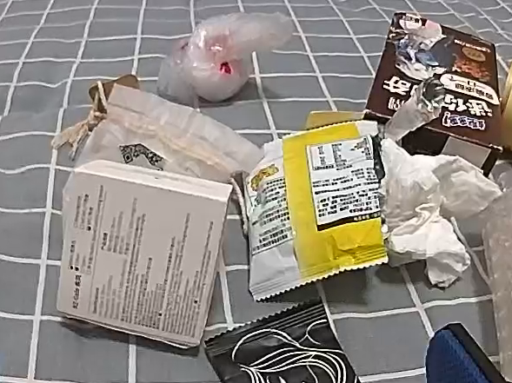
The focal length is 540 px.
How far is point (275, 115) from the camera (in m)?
0.377
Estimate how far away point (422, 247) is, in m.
0.257
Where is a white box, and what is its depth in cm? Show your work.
Position in the image: (143, 235)
Opposite edges: (64, 238), (218, 267)
Apparent size = sqrt((218 - 64)**2 + (267 - 238)**2) = 157 px
True size ~ 7.0 cm
Distance from the camera = focal length * true size / apparent size = 540 * 7.0 / 157 = 24.1 cm
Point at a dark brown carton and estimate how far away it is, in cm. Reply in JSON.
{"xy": [419, 47], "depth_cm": 36.4}
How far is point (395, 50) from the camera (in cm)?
36.2
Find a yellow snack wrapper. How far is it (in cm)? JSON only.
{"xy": [312, 188], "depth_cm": 27.9}
